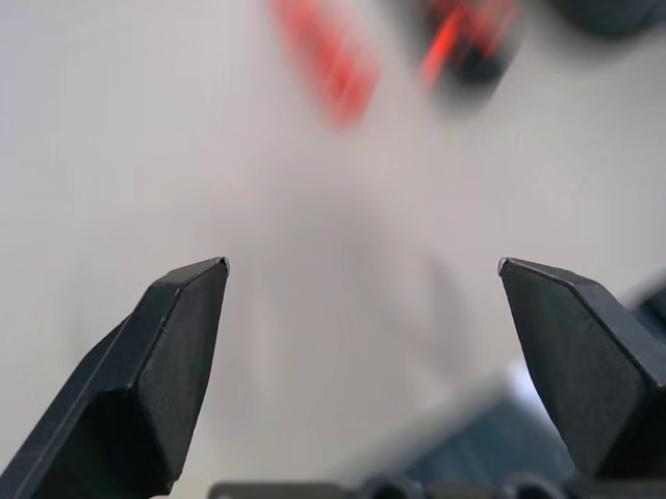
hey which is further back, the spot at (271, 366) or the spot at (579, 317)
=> the spot at (271, 366)
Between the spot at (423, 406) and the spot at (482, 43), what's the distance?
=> around 6.1 inches
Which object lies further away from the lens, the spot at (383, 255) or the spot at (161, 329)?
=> the spot at (383, 255)
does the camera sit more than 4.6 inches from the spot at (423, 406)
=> yes
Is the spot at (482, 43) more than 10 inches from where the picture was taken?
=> no
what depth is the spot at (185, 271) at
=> around 3.4 inches
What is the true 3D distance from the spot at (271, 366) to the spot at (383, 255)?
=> around 2.4 inches
